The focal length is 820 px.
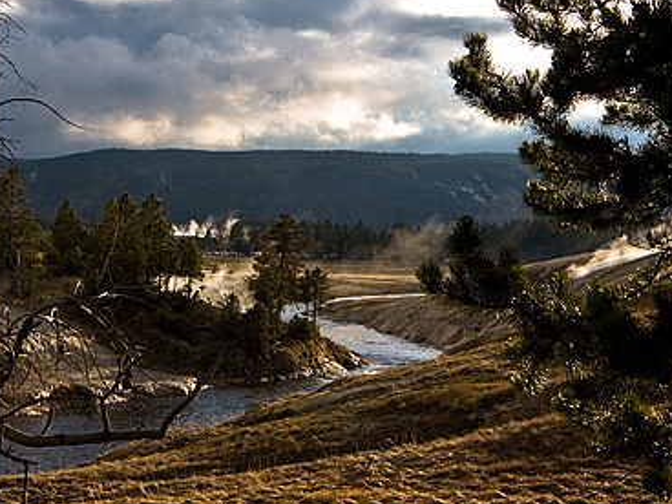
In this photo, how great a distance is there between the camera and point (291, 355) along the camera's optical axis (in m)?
57.2

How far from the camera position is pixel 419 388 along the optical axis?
3060cm

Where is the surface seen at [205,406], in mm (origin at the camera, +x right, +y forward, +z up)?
(-6973, 42817, -8169)

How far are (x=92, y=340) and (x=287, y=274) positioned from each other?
6261 cm

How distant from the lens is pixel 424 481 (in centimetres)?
1712

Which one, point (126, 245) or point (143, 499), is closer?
point (143, 499)

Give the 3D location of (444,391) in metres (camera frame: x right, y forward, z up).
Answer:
(3.51, 28.00, -4.65)

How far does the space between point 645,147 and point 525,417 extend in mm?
17103

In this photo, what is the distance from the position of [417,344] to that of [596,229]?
6409cm

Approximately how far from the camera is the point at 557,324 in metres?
7.82

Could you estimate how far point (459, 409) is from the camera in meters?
25.8

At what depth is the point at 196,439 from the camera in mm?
28346

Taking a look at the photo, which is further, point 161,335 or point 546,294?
point 161,335

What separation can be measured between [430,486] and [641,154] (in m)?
10.5

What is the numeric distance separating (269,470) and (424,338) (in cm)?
5346

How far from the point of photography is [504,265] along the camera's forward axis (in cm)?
810

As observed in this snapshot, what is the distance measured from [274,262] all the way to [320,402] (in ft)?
104

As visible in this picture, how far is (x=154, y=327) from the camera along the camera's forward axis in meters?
58.5

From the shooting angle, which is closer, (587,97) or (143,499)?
(587,97)

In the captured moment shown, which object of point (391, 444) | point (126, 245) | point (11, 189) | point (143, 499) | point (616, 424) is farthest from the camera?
point (126, 245)

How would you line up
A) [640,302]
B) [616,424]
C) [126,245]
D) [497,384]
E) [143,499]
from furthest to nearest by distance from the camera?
1. [126,245]
2. [497,384]
3. [143,499]
4. [640,302]
5. [616,424]

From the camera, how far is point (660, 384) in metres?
6.88

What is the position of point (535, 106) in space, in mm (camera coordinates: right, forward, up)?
(2110, 9092, 1563)
